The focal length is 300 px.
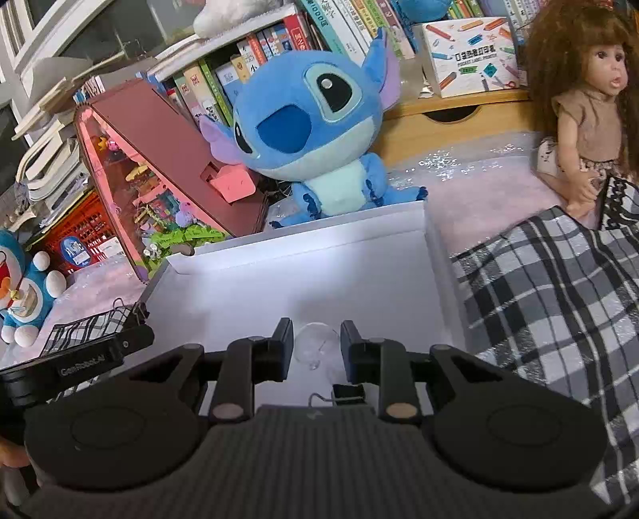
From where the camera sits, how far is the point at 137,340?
0.636ft

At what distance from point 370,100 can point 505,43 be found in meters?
0.222

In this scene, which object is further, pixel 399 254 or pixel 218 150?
pixel 218 150

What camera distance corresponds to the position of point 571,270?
0.548 ft

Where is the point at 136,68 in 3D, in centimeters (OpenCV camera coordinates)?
(-31.0, -32.2, 37.0)

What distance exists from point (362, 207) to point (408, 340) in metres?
0.137

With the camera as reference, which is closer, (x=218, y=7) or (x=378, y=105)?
(x=378, y=105)

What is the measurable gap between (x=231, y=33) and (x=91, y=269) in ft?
1.595

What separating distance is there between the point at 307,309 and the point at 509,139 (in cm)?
31.8

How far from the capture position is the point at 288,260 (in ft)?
0.948

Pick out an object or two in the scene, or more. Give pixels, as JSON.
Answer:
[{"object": "clear plastic cup", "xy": [315, 347]}, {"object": "doll", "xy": [587, 107]}]

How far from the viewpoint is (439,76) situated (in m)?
0.283

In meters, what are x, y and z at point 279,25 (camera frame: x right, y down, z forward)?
(-0.044, -0.276, 0.279)

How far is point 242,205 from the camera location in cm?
34.2

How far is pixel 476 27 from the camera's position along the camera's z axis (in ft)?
0.764

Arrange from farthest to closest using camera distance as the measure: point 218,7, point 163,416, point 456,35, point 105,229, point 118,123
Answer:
point 105,229 → point 218,7 → point 456,35 → point 118,123 → point 163,416

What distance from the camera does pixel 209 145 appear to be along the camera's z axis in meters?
0.332

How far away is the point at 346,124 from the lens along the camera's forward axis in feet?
0.746
